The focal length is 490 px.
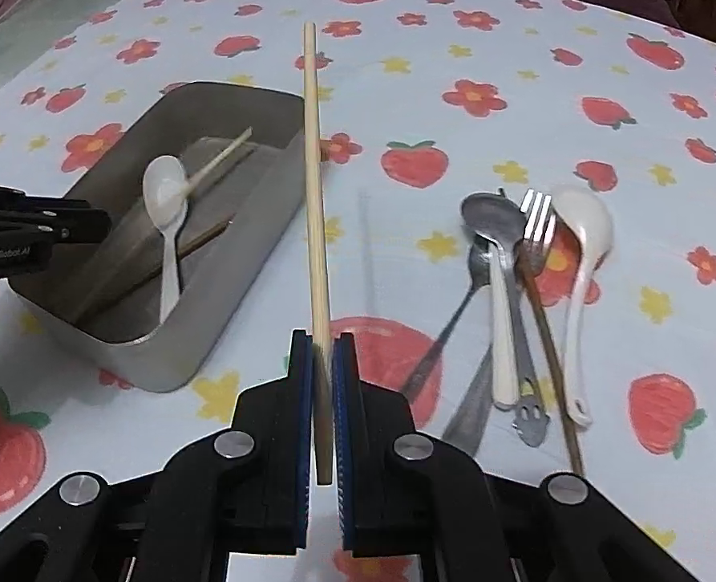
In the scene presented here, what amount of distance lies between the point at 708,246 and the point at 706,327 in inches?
2.87

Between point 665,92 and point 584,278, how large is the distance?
0.982ft

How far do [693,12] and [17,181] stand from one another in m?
1.118

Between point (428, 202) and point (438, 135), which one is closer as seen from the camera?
point (428, 202)

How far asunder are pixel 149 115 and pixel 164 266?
0.117m

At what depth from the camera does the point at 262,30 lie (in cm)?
49.0

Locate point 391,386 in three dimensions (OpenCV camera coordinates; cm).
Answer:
(1.8, 5.0, 25.4)

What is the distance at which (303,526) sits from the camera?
76mm

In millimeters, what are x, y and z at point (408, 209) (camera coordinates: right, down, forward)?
(34, -54, 325)

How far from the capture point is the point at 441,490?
2.85 inches

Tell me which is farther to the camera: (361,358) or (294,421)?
(361,358)

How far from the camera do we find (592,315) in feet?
0.895

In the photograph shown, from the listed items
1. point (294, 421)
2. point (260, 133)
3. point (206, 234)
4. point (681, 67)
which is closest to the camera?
point (294, 421)

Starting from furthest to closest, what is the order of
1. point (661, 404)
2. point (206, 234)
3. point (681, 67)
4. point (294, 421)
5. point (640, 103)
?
point (681, 67)
point (640, 103)
point (206, 234)
point (661, 404)
point (294, 421)

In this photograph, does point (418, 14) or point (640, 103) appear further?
point (418, 14)

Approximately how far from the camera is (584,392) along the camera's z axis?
0.246 meters

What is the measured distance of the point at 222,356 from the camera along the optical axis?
0.265 meters

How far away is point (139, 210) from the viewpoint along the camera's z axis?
327 mm

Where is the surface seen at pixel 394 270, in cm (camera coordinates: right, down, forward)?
(2.2, -1.2, 29.7)

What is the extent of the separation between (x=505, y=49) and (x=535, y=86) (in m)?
0.072

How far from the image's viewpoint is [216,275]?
0.248m

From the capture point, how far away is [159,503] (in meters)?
0.066

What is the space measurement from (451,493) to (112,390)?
0.237m
